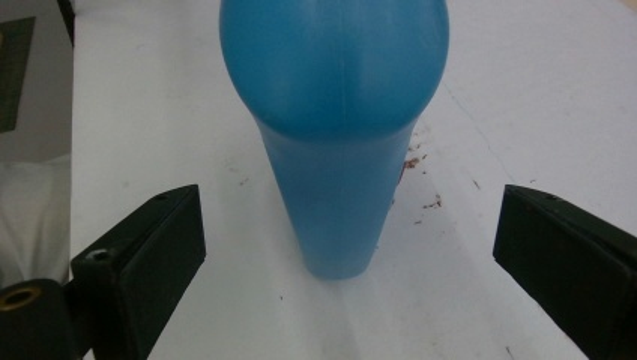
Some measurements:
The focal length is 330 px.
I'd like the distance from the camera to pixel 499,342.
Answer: The camera is 0.182 meters from pixel 499,342.
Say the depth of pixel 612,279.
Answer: Looks like 0.062 meters.
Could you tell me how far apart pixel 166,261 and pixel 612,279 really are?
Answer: Close to 0.092 meters.
